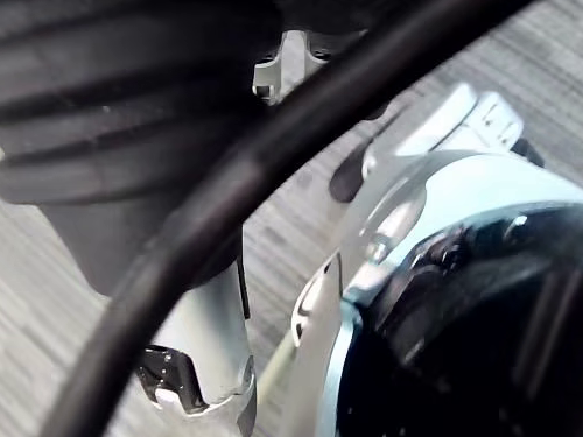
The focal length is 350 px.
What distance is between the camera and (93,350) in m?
0.071

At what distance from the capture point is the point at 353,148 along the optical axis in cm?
60.8

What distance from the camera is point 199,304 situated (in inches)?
2.85

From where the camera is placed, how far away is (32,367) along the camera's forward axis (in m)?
0.954

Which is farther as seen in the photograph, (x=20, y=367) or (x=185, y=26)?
(x=20, y=367)

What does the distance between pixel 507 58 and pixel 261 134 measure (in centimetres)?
60.2

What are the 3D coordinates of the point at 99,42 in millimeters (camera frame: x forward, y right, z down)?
(48, -28, -25)

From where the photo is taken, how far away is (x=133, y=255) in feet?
0.204

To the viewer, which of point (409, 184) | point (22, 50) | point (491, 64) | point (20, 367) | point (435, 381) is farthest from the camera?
point (20, 367)

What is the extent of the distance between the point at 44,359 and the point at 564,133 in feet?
4.093

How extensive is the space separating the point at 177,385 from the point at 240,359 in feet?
0.053

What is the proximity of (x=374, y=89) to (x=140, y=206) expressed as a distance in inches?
1.82

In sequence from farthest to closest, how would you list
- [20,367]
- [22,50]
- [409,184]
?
[20,367] > [409,184] > [22,50]

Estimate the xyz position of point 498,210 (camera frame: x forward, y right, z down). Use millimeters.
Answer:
(74, 41, -2)

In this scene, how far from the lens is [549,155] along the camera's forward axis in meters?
0.536

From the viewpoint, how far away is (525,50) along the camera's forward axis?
52.1cm

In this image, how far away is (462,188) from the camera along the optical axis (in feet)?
0.288

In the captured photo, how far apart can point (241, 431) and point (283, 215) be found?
22.54 inches

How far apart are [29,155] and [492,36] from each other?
24.67 inches

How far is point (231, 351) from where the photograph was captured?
0.279 feet

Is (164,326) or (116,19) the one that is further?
(164,326)

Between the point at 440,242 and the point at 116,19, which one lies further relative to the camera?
the point at 440,242

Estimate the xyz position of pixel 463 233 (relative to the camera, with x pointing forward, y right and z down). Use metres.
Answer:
(0.083, 0.038, 0.003)
